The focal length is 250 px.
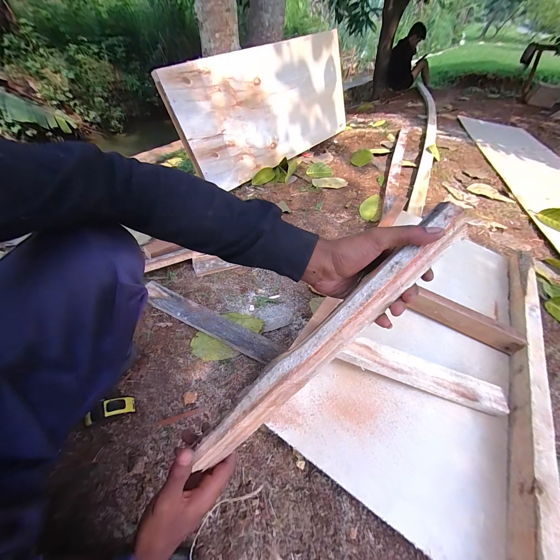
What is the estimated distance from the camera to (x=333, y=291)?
30.4 centimetres

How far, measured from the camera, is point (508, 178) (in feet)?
4.896

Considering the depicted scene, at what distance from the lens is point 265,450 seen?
19.87 inches

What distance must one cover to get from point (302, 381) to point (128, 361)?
493mm

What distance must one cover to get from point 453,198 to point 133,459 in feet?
5.277

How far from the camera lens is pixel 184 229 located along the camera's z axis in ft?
0.948

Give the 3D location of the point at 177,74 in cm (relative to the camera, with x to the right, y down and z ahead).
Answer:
(-39.2, -78.7, 95.1)

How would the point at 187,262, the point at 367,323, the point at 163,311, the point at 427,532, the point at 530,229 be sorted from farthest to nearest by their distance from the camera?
the point at 530,229
the point at 187,262
the point at 163,311
the point at 427,532
the point at 367,323

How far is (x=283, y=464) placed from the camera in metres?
0.491

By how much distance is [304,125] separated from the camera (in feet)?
4.489

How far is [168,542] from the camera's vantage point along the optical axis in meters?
0.279

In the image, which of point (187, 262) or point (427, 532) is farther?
point (187, 262)

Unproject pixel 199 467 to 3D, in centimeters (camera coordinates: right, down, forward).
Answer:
(-10.1, 23.4, 31.1)

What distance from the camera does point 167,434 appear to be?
51.7 centimetres

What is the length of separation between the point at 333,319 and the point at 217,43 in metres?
1.414

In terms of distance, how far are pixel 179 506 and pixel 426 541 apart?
398 millimetres

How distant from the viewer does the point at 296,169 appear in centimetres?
138.3

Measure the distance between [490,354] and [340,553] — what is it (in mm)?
571

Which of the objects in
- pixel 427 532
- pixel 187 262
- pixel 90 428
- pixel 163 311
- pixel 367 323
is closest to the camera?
pixel 367 323

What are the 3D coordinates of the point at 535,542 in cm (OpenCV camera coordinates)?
(37.6, 38.5, 36.5)

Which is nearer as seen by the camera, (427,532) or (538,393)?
(427,532)

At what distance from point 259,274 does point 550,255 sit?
1190 mm

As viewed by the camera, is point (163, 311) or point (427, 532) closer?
point (427, 532)
